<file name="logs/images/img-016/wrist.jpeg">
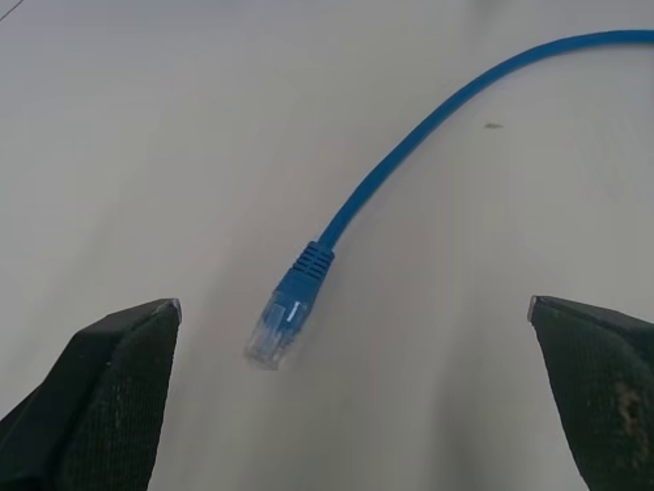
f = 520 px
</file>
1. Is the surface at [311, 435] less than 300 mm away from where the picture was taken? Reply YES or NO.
YES
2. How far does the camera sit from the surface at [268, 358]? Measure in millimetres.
The surface at [268, 358] sits about 149 mm away.
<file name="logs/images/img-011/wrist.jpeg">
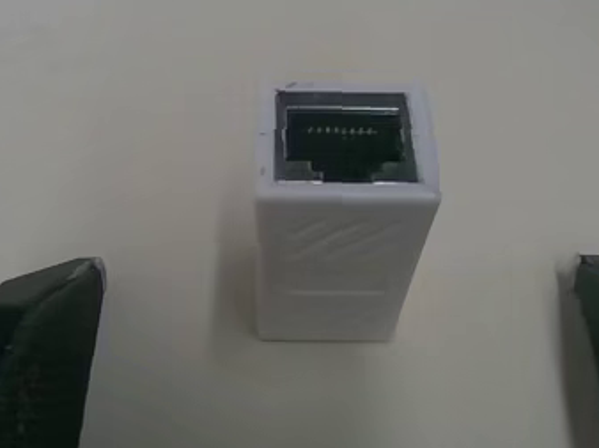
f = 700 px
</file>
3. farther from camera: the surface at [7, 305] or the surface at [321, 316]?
The surface at [321, 316] is the farther one.
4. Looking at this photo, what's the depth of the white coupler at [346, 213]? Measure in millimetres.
79 mm from the camera.
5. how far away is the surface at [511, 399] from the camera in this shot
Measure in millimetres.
Its depth is about 98 mm.
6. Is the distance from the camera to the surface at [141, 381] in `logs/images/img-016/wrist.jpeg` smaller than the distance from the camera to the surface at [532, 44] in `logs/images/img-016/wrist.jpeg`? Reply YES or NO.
YES
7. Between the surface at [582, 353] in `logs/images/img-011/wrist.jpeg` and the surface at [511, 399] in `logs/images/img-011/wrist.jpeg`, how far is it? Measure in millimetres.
Best guess: 13 mm.
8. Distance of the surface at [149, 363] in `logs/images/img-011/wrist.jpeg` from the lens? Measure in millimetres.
Maybe 99 mm.
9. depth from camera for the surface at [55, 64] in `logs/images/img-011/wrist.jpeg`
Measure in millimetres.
The depth is 132 mm.
